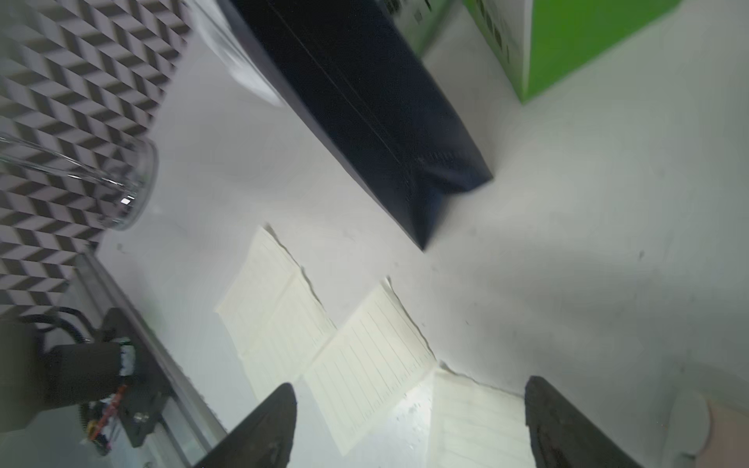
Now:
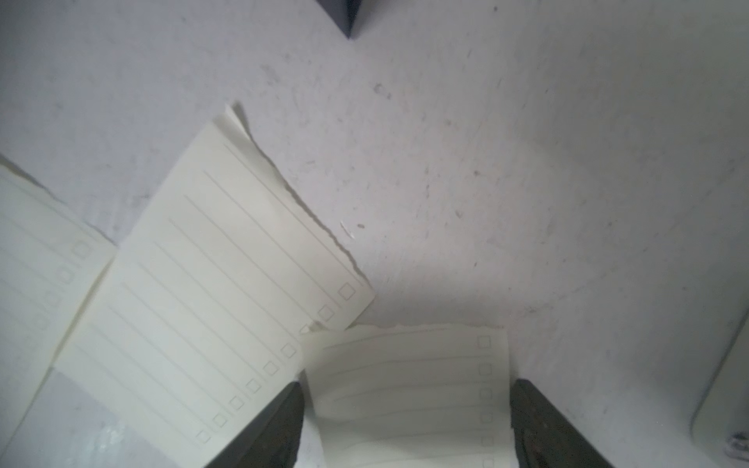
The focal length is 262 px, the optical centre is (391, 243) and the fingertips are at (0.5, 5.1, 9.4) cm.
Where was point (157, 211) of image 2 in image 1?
[356, 316]
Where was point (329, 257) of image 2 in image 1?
[417, 341]
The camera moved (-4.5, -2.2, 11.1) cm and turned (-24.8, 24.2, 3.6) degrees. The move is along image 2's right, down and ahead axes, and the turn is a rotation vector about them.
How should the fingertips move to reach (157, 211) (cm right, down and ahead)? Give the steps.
In image 1: (356, 316)
Lens distortion: small
Corrected for the turn = (356, 316) rotated by (24.8, -24.2, -3.6) degrees = (232, 207)
Parallax in x = 232 − 157 = 75 px
Pixels from centre = 232 − 391 = -159 px
Depth = (focal length × move right − pixels from centre × move ahead) / parallax = (262 × (-4.5) − (-159) × 11.1) / 75 = (-1179 − (-1764.9)) / 75 = 585.9 / 75 = 7.8 cm
Right of the camera = (x − centre x) × depth / focal length = (157 − 391) × 7.8 / 262 = -7.0 cm
Down from the camera = (y − centre y) × depth / focal length = (211 − 243) × 7.8 / 262 = -1.0 cm
Offset = (right, down, depth) − fingertips = (-7.0, -1.0, 7.8) − (0.5, 5.1, 9.4) = (-7.5, -6.1, -1.6) cm
Between the fingers? no
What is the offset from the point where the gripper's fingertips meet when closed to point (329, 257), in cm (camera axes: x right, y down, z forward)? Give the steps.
In image 1: (417, 341)
Lens distortion: small, but non-square pixels can throw off triangulation
Estimated depth ≈ 8.4 cm
Right of the camera = (x − centre x) × depth / focal length = (329 − 391) × 8.4 / 262 = -2.0 cm
Down from the camera = (y − centre y) × depth / focal length = (257 − 243) × 8.4 / 262 = 0.4 cm
Offset = (right, down, depth) − fingertips = (-2.0, 0.4, 8.4) − (0.5, 5.1, 9.4) = (-2.5, -4.7, -1.0) cm
Between the fingers? no
